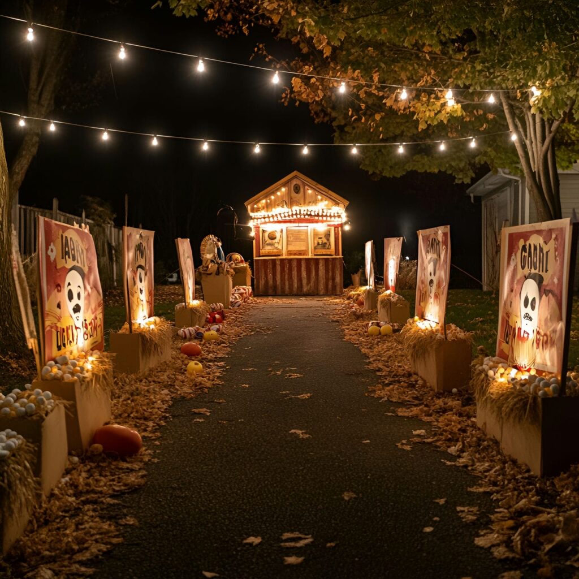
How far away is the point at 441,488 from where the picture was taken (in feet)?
13.2

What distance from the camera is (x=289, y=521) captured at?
140 inches

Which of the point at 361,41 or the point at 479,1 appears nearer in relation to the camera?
the point at 479,1

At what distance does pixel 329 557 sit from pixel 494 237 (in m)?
20.6

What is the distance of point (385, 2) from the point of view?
35.3 ft

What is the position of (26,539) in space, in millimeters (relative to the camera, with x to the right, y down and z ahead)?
(-1416, 1349, 3236)

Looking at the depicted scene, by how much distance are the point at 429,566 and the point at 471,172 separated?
18832 millimetres

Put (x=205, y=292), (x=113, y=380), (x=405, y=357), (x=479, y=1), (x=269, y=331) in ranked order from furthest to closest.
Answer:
(x=205, y=292), (x=269, y=331), (x=479, y=1), (x=405, y=357), (x=113, y=380)

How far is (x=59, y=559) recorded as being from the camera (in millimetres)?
3111

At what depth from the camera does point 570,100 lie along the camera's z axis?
11.6m

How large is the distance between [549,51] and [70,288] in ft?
26.2

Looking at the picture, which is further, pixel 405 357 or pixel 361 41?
pixel 361 41

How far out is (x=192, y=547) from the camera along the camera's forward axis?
3.26 meters

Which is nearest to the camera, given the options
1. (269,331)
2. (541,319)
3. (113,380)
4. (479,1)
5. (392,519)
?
(392,519)

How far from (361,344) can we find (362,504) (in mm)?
6349

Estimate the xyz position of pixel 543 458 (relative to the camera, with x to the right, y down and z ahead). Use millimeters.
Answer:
(1717, 1146, 4062)

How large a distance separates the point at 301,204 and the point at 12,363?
14.5 m

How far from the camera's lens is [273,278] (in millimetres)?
21000

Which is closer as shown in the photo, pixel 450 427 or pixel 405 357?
pixel 450 427

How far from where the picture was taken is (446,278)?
7.20m

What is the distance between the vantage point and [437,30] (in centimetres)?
1090

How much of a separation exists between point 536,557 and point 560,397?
1341 millimetres

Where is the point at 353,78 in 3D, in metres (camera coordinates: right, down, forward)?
(1.55, -5.14, 14.66)
